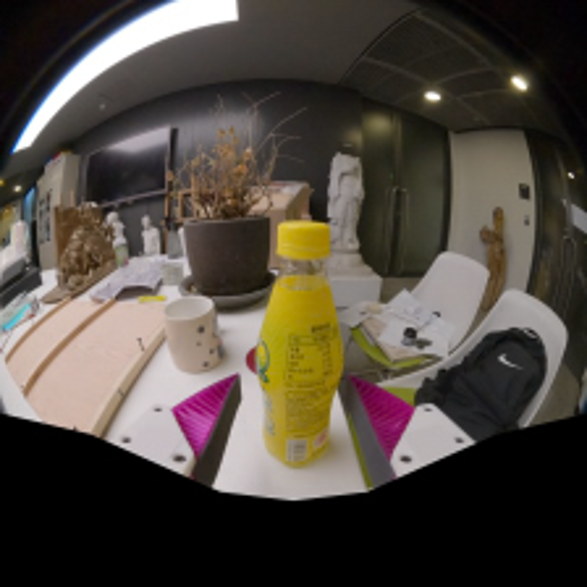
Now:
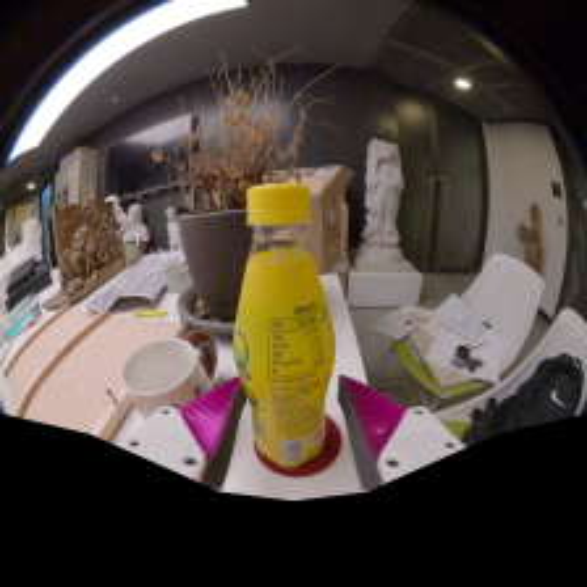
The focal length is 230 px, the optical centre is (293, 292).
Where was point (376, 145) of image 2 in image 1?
[339, 159]
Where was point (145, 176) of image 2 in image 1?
[123, 185]
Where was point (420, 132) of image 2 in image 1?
[384, 144]
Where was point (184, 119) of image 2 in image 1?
[163, 130]
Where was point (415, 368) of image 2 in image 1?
[369, 348]
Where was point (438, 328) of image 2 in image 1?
[390, 317]
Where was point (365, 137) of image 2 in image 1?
[330, 152]
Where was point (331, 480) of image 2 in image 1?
moved
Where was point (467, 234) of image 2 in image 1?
[428, 239]
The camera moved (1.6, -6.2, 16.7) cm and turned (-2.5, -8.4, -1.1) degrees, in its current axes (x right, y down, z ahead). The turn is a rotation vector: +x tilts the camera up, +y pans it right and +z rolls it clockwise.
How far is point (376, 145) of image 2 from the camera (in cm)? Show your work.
Same point in image 1: (339, 159)
Lens distortion: too large to triangulate
Depth ≈ 165.8 cm
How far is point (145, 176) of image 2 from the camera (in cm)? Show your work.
Same point in image 1: (123, 185)
Lens distortion: too large to triangulate
Depth ≈ 204.9 cm
